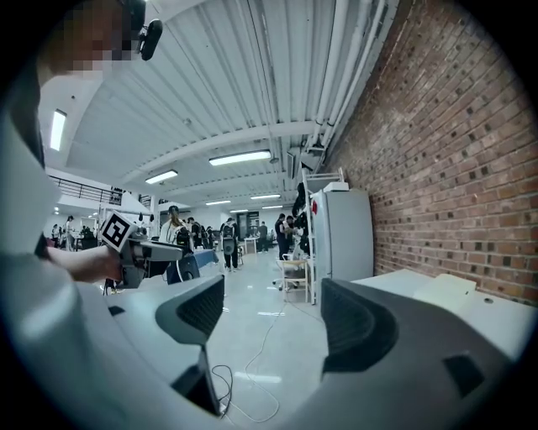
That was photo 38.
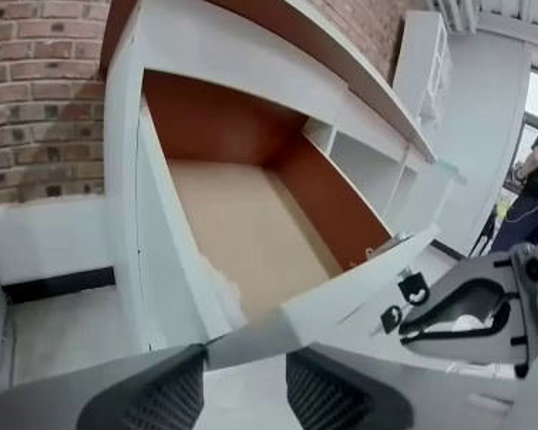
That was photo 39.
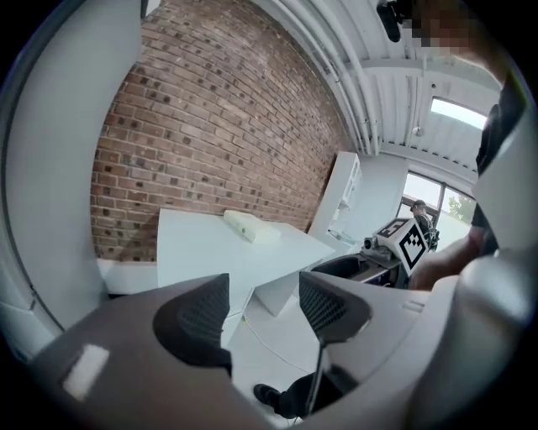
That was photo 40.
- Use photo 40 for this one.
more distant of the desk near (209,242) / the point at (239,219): point at (239,219)
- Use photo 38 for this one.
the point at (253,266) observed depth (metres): 3.7
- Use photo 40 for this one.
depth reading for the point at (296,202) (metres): 1.4
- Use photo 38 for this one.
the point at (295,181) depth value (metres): 4.0
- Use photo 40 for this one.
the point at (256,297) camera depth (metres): 1.1
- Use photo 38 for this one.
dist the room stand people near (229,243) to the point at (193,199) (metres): 2.1
